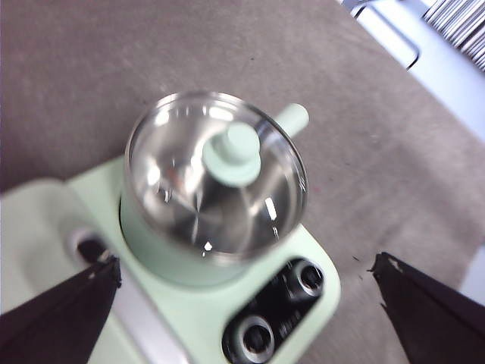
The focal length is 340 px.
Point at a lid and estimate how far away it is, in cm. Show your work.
Location: (214, 171)
Endpoints: (131, 137), (302, 213)
Size in pixels = √((302 − 131)² + (213 − 137)²) = 187 px
True size ≈ 15.6 cm
Depth = focal length × true size / size in pixels = 340 × 15.6 / 187 = 28.4 cm
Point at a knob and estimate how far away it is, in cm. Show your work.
Location: (305, 282)
Endpoints: (306, 261), (306, 298)
Size in pixels = 298 − 261 = 37 px
True size ≈ 3.7 cm
Depth = focal length × true size / size in pixels = 340 × 3.7 / 37 = 34.0 cm
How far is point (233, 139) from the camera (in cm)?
25.9
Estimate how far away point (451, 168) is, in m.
0.661
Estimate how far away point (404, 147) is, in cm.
63.9
